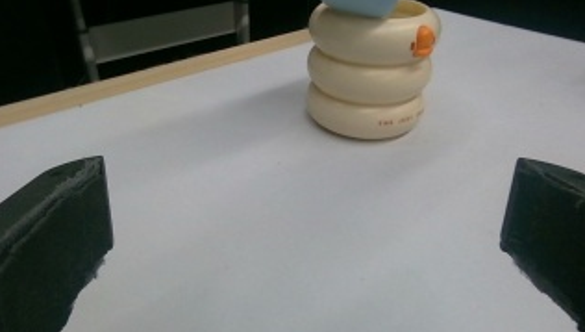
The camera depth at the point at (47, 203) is 7 cm.
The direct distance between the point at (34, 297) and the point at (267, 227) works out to 19 cm.
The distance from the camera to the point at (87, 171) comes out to 8 cm.
